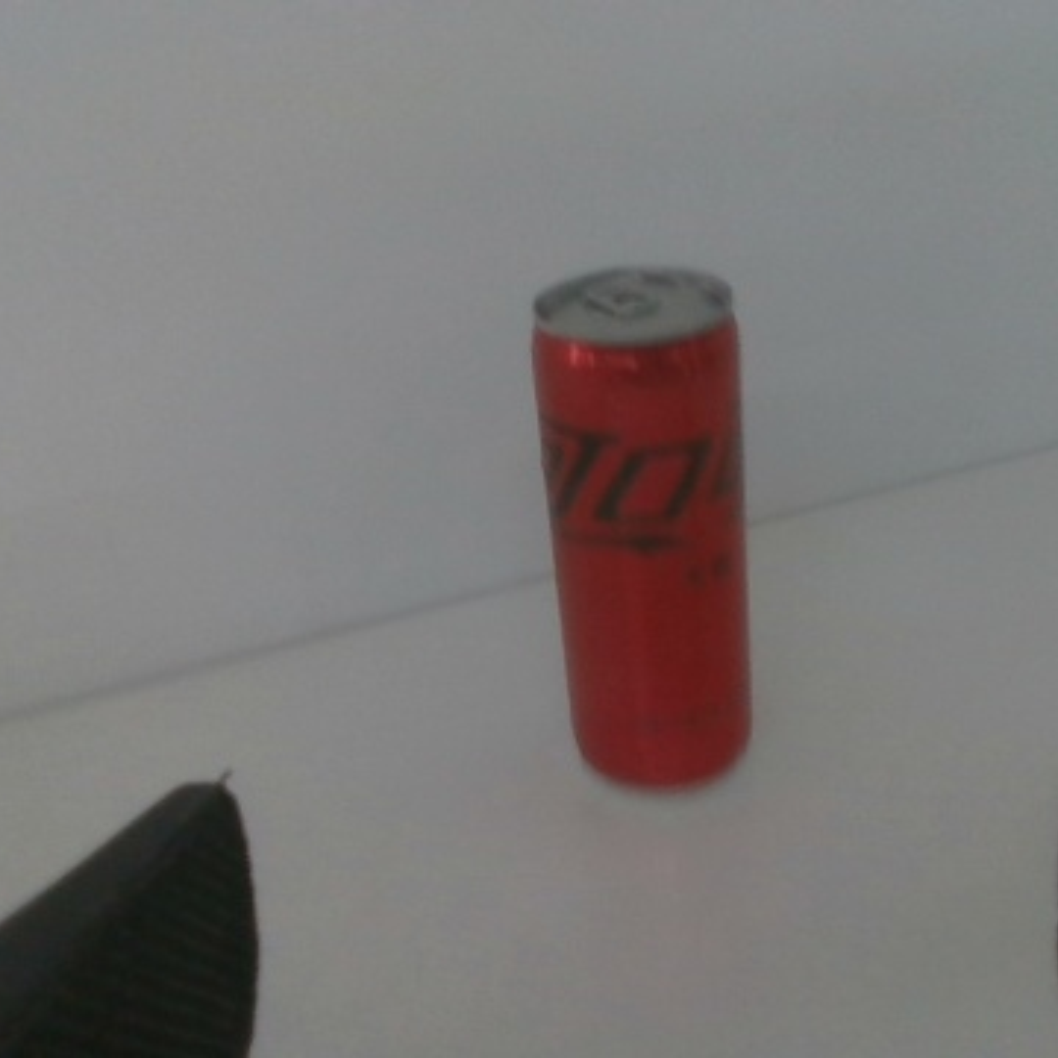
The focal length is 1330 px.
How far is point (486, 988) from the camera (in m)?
0.34
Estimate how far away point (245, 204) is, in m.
0.42
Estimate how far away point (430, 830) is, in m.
0.39
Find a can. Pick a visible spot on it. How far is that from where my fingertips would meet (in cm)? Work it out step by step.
Where the fingertips would meet: at (667, 856), depth ≈ 11.9 cm
Can: at (648, 530), depth ≈ 33.4 cm
Ahead = object depth − fingertip depth = 33.4 − 11.9 = 21.5 cm
Right of the fingertips ≈ 0.2 cm
Down from the fingertips ≈ -3.0 cm
Straight-line distance = √(ahead² + right² + down²) = √(21.5² + 0.2² + (-3.0)²) = 21.7 cm
